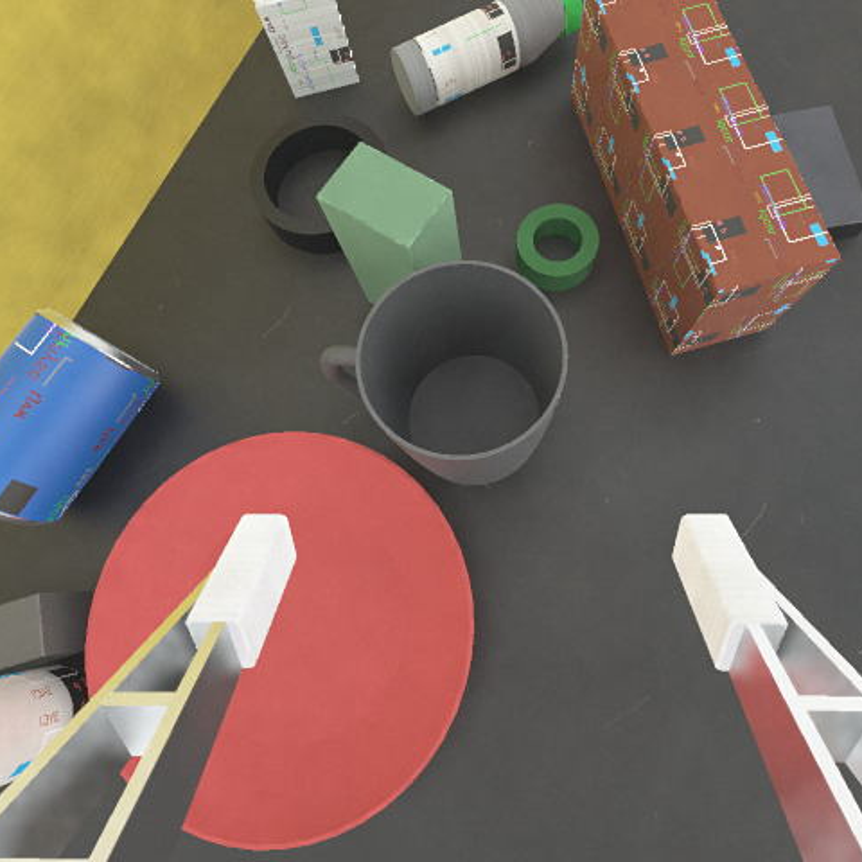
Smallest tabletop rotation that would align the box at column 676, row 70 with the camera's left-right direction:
76°
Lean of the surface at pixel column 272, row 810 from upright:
54°
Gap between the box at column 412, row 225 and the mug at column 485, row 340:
1 centimeter
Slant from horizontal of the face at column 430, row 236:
89°
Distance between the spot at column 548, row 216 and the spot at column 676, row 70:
10 centimeters
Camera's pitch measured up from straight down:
16°
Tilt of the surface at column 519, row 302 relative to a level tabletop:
89°
